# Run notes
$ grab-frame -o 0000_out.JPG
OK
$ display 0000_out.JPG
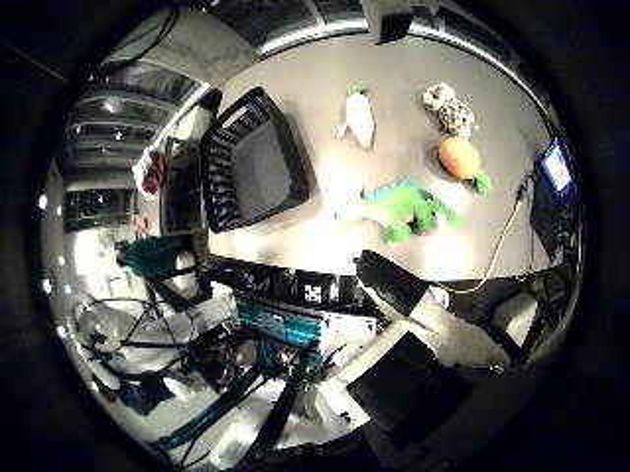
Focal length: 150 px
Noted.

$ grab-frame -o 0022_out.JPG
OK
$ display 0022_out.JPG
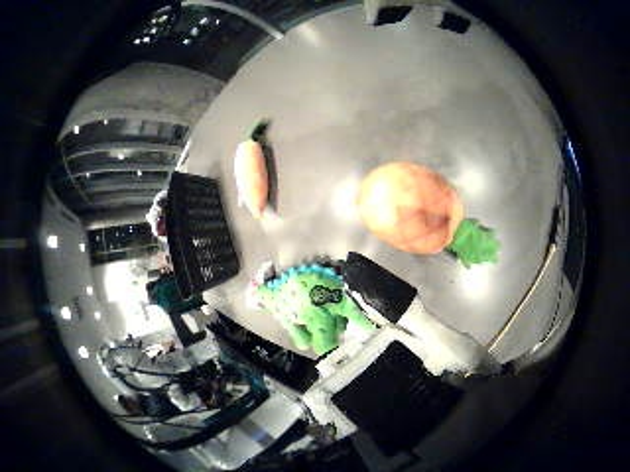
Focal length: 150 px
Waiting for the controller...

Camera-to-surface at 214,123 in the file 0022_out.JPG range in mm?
approx. 427 millimeters
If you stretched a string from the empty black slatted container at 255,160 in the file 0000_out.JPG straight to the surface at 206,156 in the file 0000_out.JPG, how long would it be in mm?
approx. 176 millimeters
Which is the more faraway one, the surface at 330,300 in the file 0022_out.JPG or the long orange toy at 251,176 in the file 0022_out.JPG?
the long orange toy at 251,176 in the file 0022_out.JPG
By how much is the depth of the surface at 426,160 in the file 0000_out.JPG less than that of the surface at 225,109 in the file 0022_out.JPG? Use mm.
88 millimeters
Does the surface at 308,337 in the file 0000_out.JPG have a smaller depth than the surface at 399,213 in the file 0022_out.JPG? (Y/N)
N
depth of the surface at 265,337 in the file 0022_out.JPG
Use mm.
approx. 361 millimeters
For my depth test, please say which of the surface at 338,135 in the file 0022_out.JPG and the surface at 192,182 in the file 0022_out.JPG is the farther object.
the surface at 192,182 in the file 0022_out.JPG
